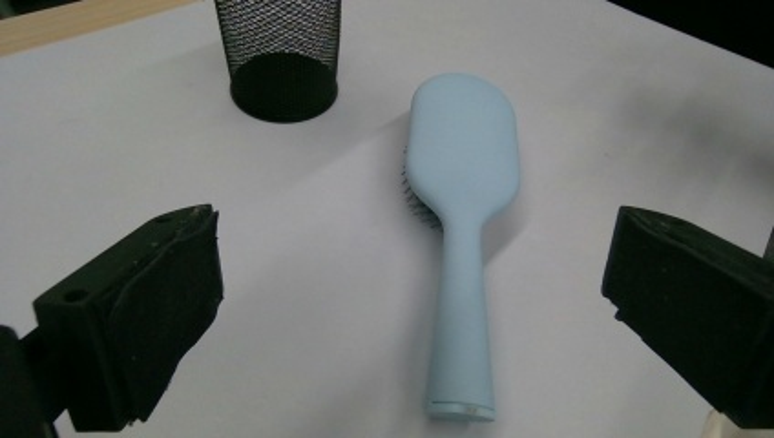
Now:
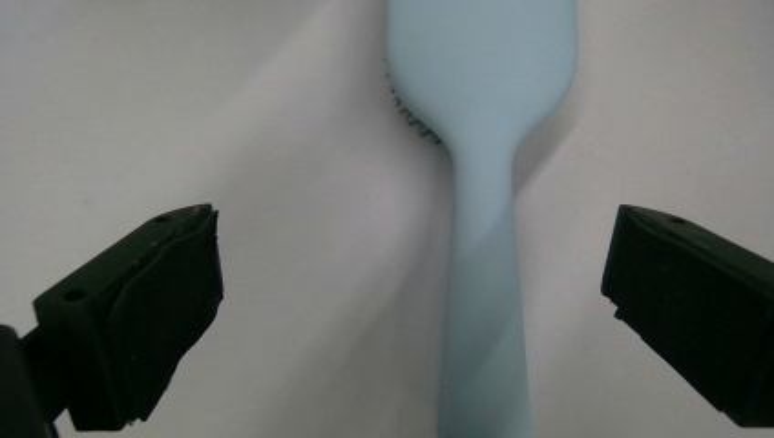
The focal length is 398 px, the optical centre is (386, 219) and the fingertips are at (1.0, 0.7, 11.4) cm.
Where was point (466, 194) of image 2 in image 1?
[451, 245]
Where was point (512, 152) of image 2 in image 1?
[481, 226]
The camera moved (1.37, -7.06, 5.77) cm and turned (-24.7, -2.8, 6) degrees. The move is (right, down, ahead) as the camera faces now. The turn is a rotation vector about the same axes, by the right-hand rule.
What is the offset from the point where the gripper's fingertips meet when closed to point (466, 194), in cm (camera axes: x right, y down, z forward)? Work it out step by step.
Match in image 1: (451, 245)
Lens distortion: small
Corrected for the turn = (451, 245) rotated by (24.7, 2.8, -6) degrees = (470, 57)
Shift in y = 57 - 194 = -137 px
Pixels from centre = 57 - 219 = -162 px
Depth = (focal length * move down - pixels from centre * move ahead) / shift = (398 * (-7.06) - (-162) * 5.77) / (-137) = (-2809.88 - (-934.74)) / (-137) = -1875.14 / (-137) = 13.7 cm
Right of the camera = (x - centre x) * depth / focal length = (466 - 386) * 13.7 / 398 = 2.8 cm
Down from the camera = (y - centre y) * depth / focal length = (194 - 219) * 13.7 / 398 = -0.9 cm
Offset = (right, down, depth) - fingertips = (2.8, -0.9, 13.7) - (1.0, 0.7, 11.4) = (1.8, -1.6, 2.3) cm
Would closing now pinch that exact spot? no
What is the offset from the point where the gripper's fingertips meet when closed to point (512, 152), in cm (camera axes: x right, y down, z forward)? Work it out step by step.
Match in image 1: (481, 226)
Lens distortion: small
Corrected for the turn = (481, 226) rotated by (24.7, 2.8, -6) degrees = (503, 31)
Shift in y = 31 - 152 = -121 px
Pixels from centre = 31 - 219 = -188 px
Depth = (focal length * move down - pixels from centre * move ahead) / shift = (398 * (-7.06) - (-188) * 5.77) / (-121) = (-2809.88 - (-1084.76)) / (-121) = -1725.12 / (-121) = 14.3 cm
Right of the camera = (x - centre x) * depth / focal length = (512 - 386) * 14.3 / 398 = 4.5 cm
Down from the camera = (y - centre y) * depth / focal length = (152 - 219) * 14.3 / 398 = -2.4 cm
Offset = (right, down, depth) - fingertips = (4.5, -2.4, 14.3) - (1.0, 0.7, 11.4) = (3.5, -3.1, 2.9) cm
Would closing now pinch that exact spot? no
